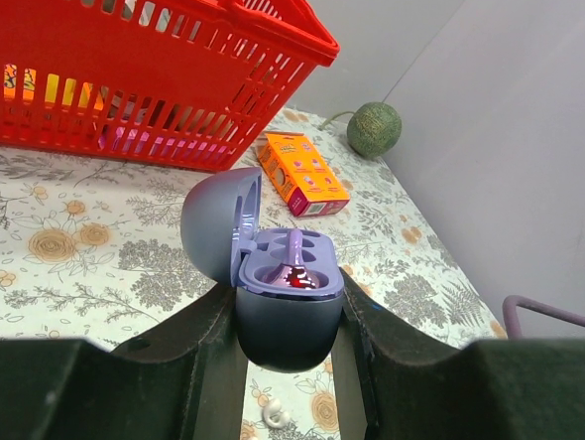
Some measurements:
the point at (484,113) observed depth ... 81.9 centimetres
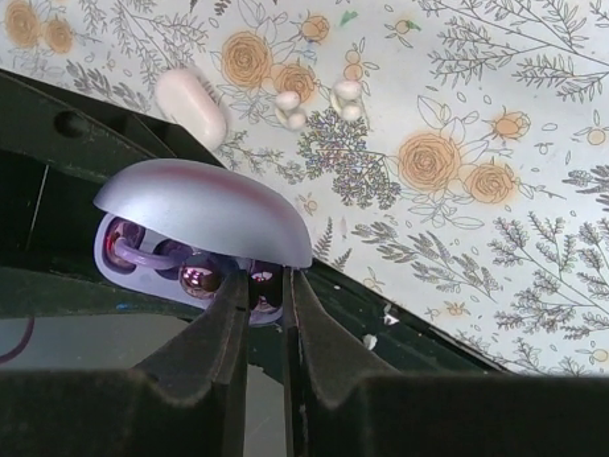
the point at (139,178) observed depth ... 13.3 centimetres
